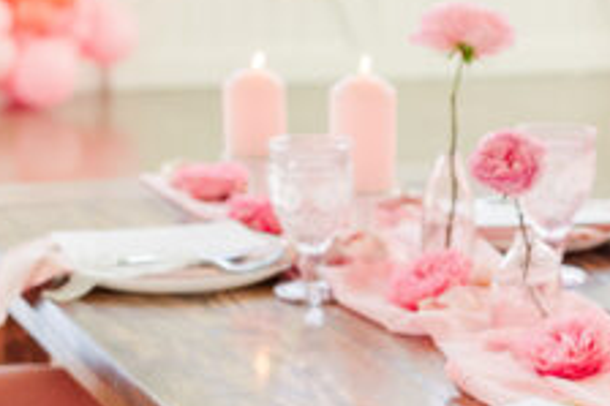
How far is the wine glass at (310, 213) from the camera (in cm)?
207.2
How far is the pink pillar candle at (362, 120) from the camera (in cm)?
269.5
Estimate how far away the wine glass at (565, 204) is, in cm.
217.2
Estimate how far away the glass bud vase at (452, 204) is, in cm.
225.2
